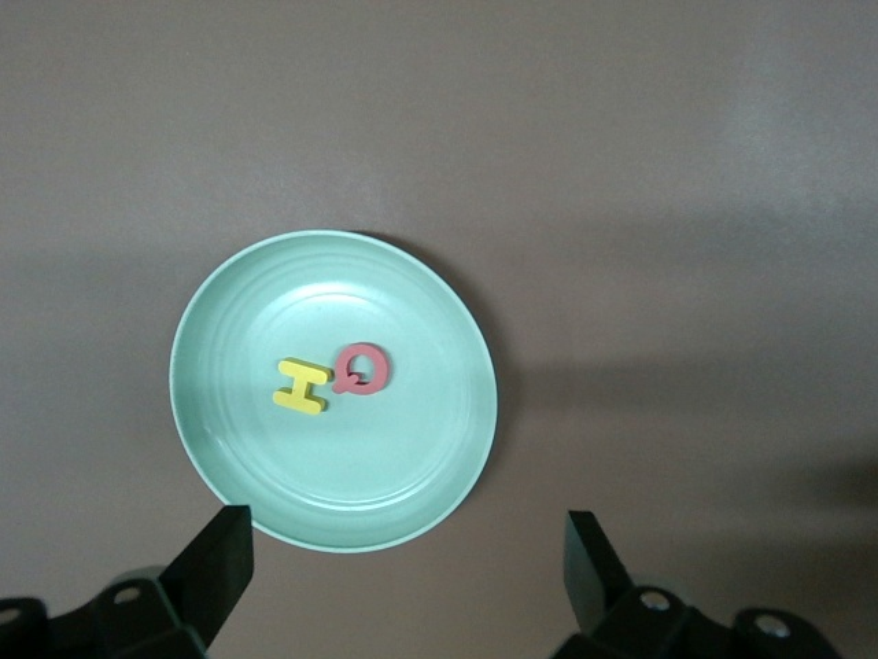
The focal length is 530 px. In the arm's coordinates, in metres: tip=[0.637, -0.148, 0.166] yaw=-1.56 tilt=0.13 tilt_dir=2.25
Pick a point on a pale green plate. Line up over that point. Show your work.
Pale green plate: at (233, 453)
Going straight down, the gripper lands at: (452, 394)
Offset right in the image ≈ -0.142 m
Offset up in the image ≈ -0.041 m
Image right, in the arm's axes = (cos(yaw), sin(yaw)) = (cos(-1.56), sin(-1.56)) = (0.011, -1.000)
Image up, in the arm's axes = (-sin(yaw), cos(yaw)) = (1.000, 0.011)
Move = offset right * image right + offset up * image up = -0.142 * (0.011, -1.000) + (-0.041) * (1.000, 0.011) = (-0.043, 0.142) m
New position = tip + move = (0.637, -0.148) + (-0.043, 0.142) = (0.594, -0.006) m
Length of the move = sqrt((-0.043)^2 + 0.142^2) = 0.148 m
Lined up already (within 0.02 m)? 0.148 >= 0.02, so no
